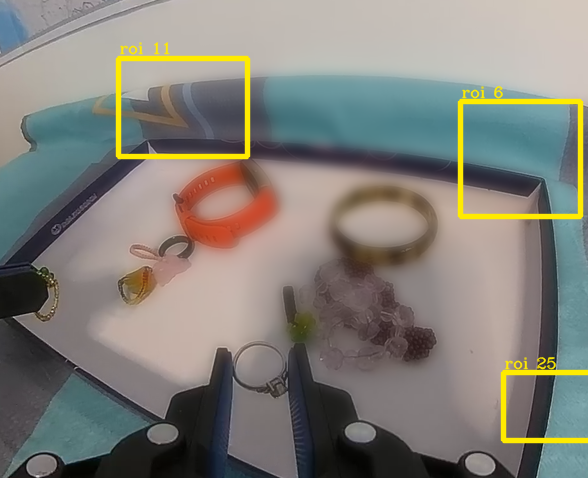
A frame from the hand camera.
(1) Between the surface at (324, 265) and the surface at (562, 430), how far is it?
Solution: 139 mm
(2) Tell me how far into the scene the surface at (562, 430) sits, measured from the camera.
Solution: 118 mm
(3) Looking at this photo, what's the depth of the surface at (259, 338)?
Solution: 178 mm
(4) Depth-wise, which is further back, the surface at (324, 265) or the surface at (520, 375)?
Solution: the surface at (324, 265)
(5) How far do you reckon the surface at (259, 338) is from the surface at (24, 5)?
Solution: 544 mm
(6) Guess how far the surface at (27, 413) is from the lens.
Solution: 159 mm
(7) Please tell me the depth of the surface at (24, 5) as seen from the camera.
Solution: 375 mm
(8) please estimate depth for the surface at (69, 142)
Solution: 459 mm
